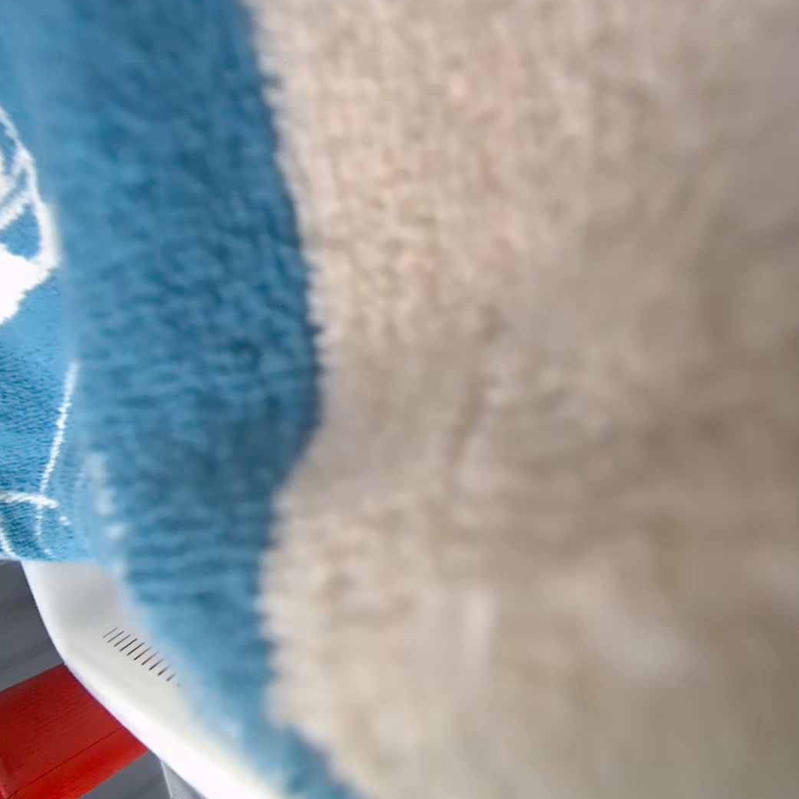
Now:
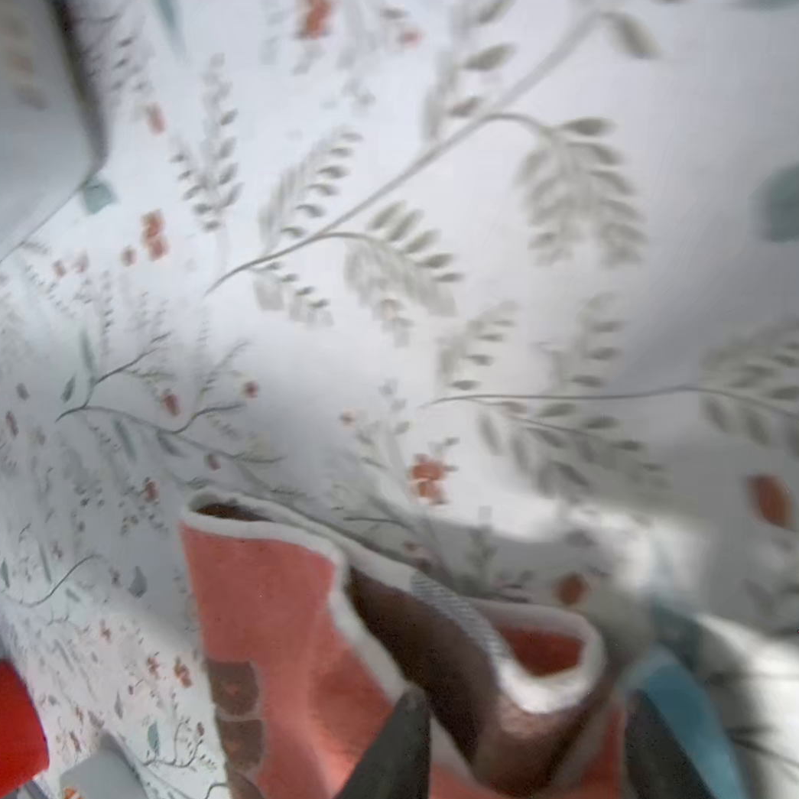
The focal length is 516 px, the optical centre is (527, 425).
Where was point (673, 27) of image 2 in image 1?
out of view
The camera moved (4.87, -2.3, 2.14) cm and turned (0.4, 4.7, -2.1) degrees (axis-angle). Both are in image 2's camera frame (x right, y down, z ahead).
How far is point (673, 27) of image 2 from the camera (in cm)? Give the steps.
In image 1: out of view, so can't triangulate
Depth ≈ 8.8 cm
